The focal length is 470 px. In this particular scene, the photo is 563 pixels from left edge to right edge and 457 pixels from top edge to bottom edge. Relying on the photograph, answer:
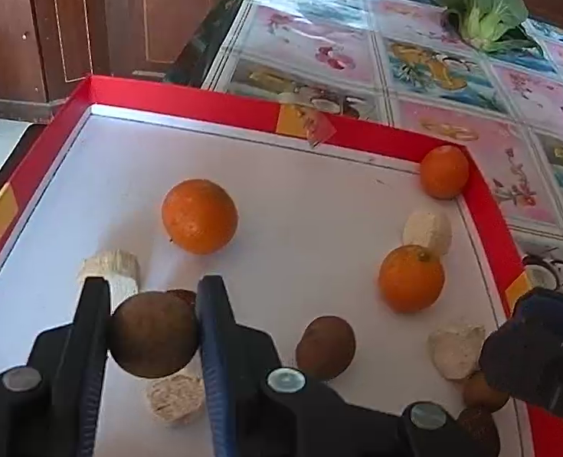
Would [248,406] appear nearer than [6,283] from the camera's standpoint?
Yes

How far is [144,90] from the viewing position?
0.277 meters

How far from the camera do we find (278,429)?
0.254ft

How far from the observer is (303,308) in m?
0.213

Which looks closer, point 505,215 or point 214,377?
point 214,377

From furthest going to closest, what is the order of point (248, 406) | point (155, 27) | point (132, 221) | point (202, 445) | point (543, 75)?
point (155, 27)
point (543, 75)
point (132, 221)
point (202, 445)
point (248, 406)

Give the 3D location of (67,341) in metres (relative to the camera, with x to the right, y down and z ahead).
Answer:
(-0.042, 0.024, 0.086)

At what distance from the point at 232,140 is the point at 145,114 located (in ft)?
0.191

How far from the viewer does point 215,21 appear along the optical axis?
1.576 feet

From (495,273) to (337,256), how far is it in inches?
3.83

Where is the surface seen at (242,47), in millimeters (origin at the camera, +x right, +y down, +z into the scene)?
(-30, -160, 399)

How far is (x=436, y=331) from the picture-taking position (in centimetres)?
20.5

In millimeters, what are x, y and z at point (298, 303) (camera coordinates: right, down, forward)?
(8, 34, 214)

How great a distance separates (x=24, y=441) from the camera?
0.064 metres

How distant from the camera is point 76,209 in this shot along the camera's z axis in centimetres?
22.2

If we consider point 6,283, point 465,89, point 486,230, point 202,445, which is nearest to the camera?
point 202,445

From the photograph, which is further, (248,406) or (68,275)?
(68,275)

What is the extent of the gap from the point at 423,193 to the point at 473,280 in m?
0.072

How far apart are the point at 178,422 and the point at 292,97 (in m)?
0.272

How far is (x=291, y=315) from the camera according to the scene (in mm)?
208

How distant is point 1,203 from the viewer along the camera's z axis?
0.181 m

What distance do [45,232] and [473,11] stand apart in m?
0.530
